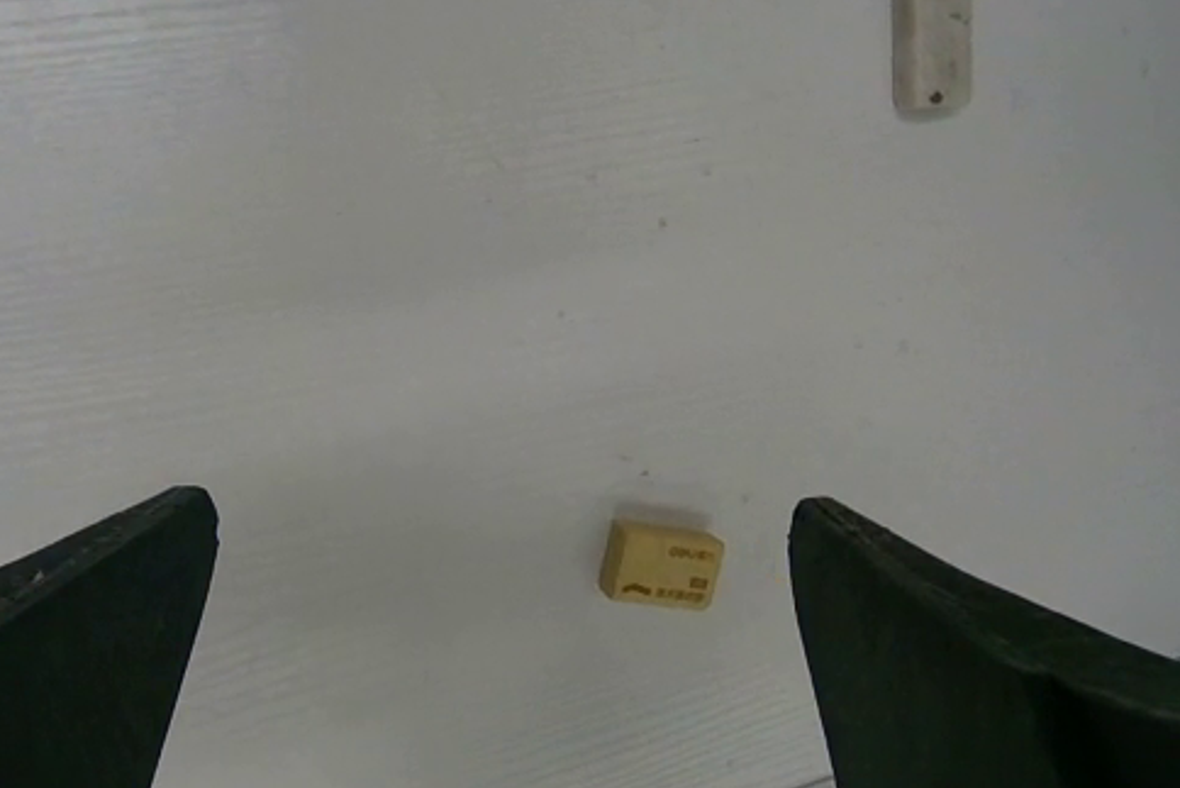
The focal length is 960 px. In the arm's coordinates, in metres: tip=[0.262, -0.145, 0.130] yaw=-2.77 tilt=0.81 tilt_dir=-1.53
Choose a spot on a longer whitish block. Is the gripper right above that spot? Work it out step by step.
Longer whitish block: at (932, 10)
Spot straight below the gripper: (373, 413)
Error right in the picture ~ 0.161 m
Error up in the picture ~ 0.115 m
Picture right, in the arm's axes = (cos(yaw), sin(yaw)) = (cos(-2.77), sin(-2.77)) = (-0.932, -0.363)
Picture up, in the arm's axes = (-sin(yaw), cos(yaw)) = (0.363, -0.932)
Move = error right * picture right + error up * picture up = 0.161 * (-0.932, -0.363) + 0.115 * (0.363, -0.932) = (-0.108, -0.166) m
Target = tip + move = (0.262, -0.145) + (-0.108, -0.166) = (0.154, -0.311) m
Length of the move = sqrt((-0.108)**2 + (-0.166)**2) = 0.198 m
Lined up (within 0.02 m)? 0.198 >= 0.02, so no
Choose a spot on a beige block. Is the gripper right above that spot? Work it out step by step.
Beige block: at (664, 562)
Spot straight below the gripper: (373, 413)
Error right in the picture ~ 0.082 m
Error up in the picture ~ -0.045 m
Picture right, in the arm's axes = (cos(yaw), sin(yaw)) = (cos(-2.77), sin(-2.77)) = (-0.932, -0.363)
Picture up, in the arm's axes = (-sin(yaw), cos(yaw)) = (0.363, -0.932)
Move = error right * picture right + error up * picture up = 0.082 * (-0.932, -0.363) + (-0.045) * (0.363, -0.932) = (-0.093, 0.012) m
Target = tip + move = (0.262, -0.145) + (-0.093, 0.012) = (0.169, -0.133) m
Length of the move = sqrt((-0.093)**2 + 0.012**2) = 0.094 m
Lined up (within 0.02 m)? 0.094 >= 0.02, so no
